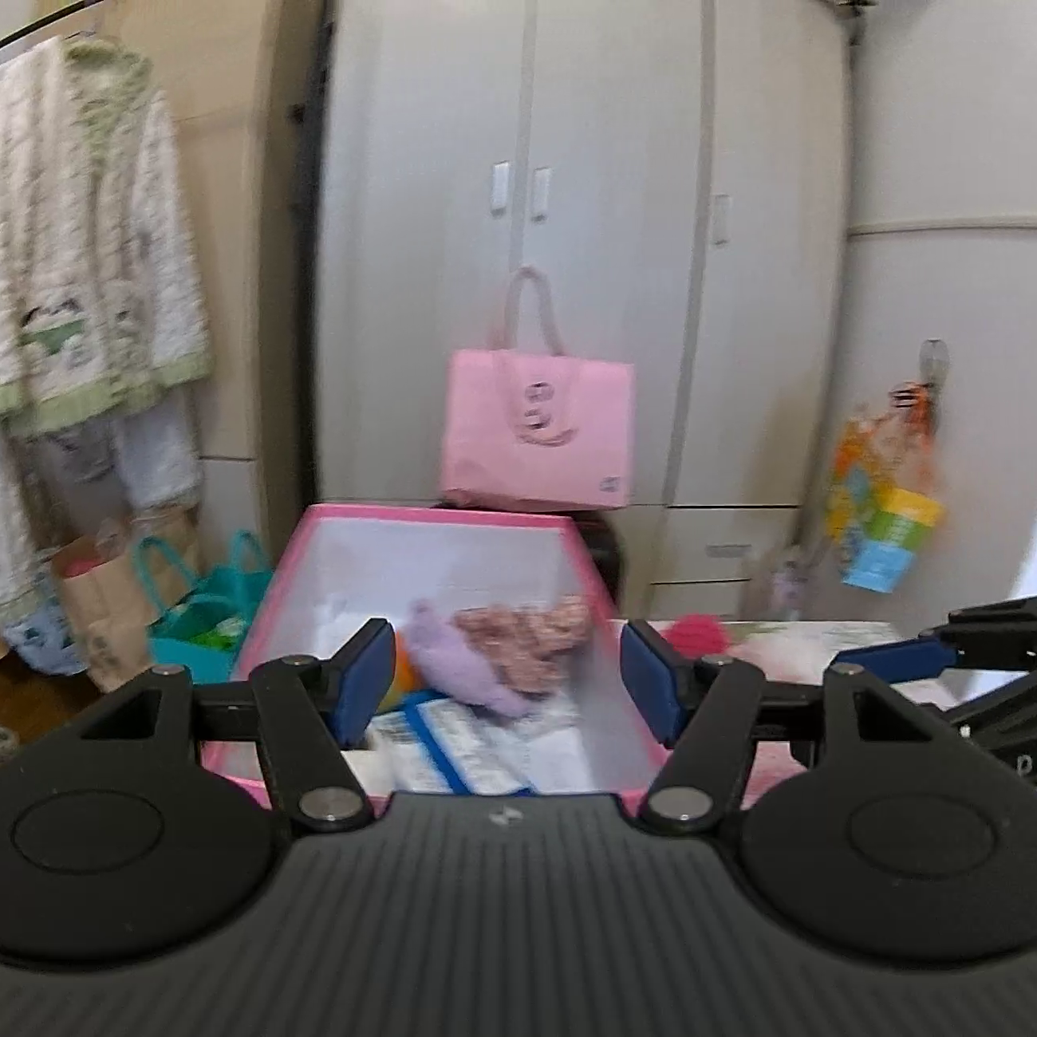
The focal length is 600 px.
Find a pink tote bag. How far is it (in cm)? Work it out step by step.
Location: (536, 430)
Edges: (448, 384), (632, 395)
Size in pixels = √((632 − 448)² + (395 − 384)²) = 184 px
Physical size ≈ 32.1 cm
Depth = focal length × physical size / size in pixels = 600 × 32.1 / 184 = 104.7 cm
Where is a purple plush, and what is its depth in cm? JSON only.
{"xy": [439, 653], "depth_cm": 37.1}
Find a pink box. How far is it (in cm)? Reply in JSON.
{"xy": [355, 563], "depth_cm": 48.2}
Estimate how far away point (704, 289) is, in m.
1.064
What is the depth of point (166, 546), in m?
1.033
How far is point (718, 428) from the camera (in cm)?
117.6
